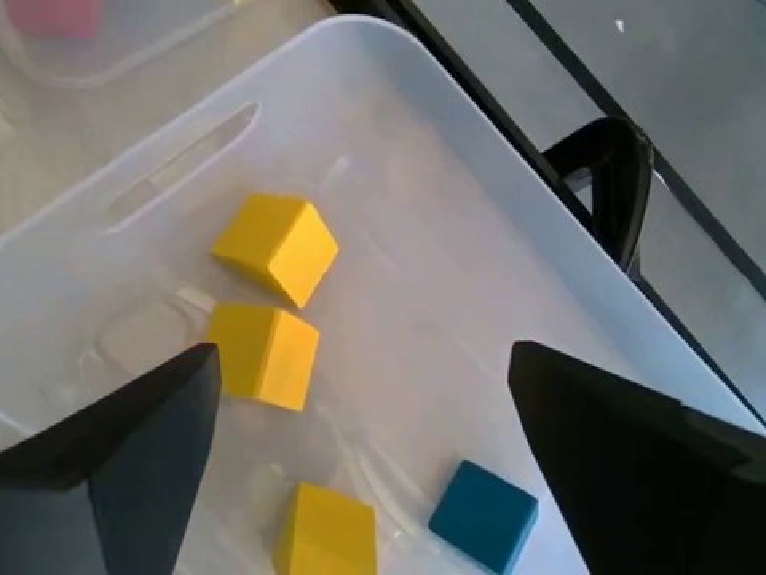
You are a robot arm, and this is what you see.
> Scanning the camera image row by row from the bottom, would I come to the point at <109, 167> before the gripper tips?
No.
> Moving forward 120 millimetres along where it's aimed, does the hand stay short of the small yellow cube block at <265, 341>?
No.
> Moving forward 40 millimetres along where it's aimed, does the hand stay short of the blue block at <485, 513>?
Yes.
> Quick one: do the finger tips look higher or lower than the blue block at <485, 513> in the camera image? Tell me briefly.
In the camera image, the finger tips appear higher than the blue block at <485, 513>.
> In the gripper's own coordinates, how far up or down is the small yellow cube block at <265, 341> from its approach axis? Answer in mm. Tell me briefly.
Shift 23 millimetres down.
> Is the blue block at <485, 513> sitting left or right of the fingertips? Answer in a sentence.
Measured against the claw, the blue block at <485, 513> lies right.
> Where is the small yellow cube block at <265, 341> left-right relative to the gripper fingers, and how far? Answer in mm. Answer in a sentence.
The horizontal offset in the image from the tool tip to the small yellow cube block at <265, 341> is 28 millimetres to the left.
